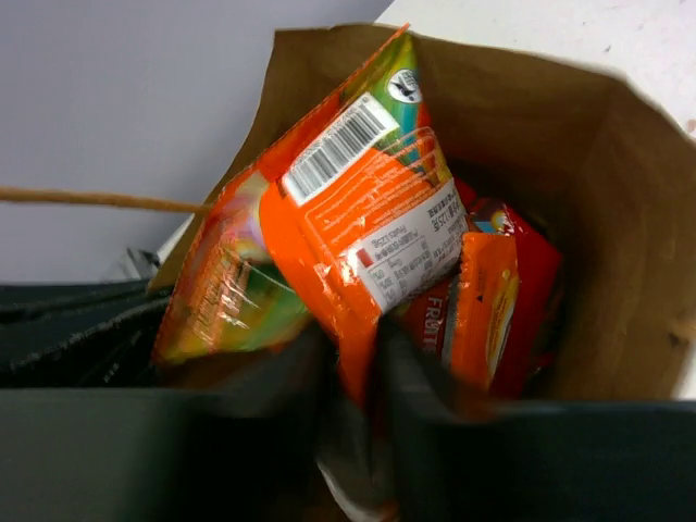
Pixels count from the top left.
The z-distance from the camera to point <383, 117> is 4.6 in.
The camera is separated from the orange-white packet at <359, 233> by 4.5 in.
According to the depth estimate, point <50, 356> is 4.9 in from the camera.
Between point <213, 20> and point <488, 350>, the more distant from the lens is point <213, 20>.
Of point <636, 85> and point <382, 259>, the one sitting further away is point <636, 85>.
